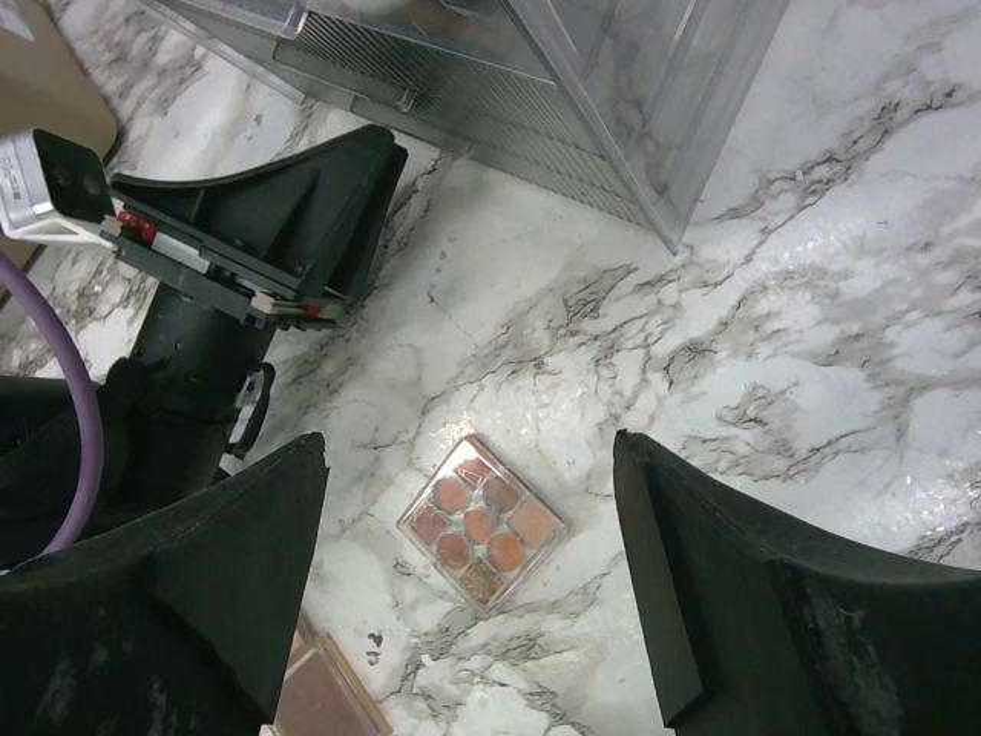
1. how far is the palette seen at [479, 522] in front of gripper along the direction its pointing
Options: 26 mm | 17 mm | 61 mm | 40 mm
61 mm
